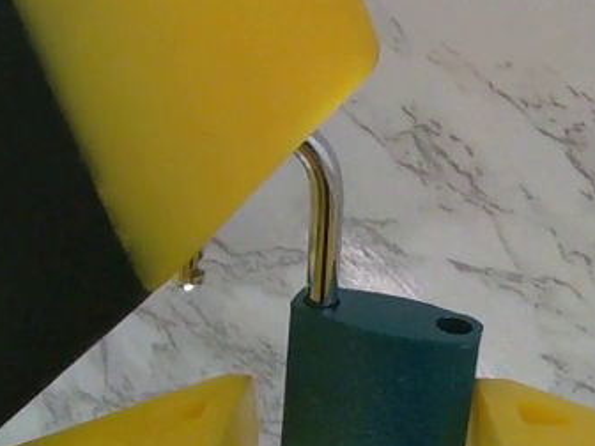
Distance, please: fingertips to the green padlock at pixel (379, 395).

0.9 cm

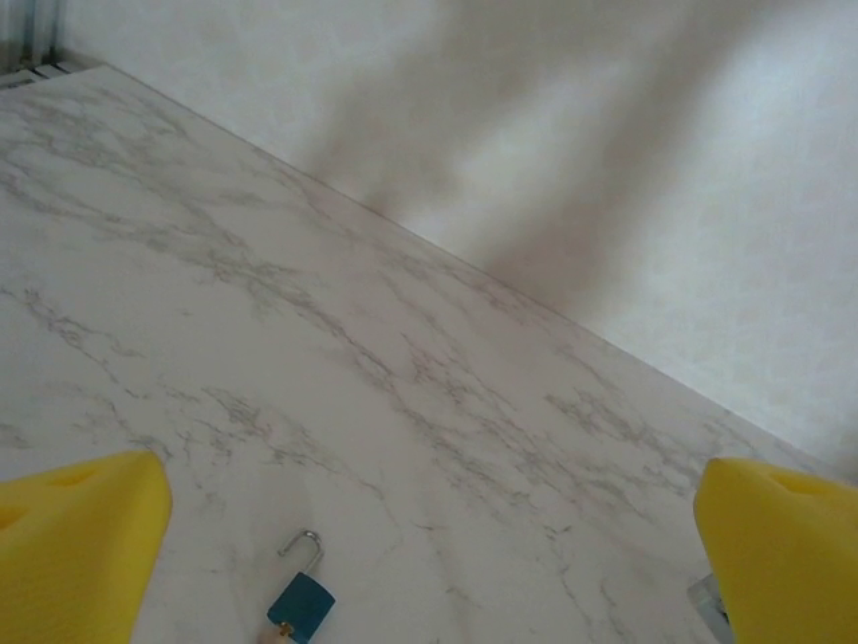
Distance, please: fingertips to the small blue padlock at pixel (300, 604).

20.8 cm

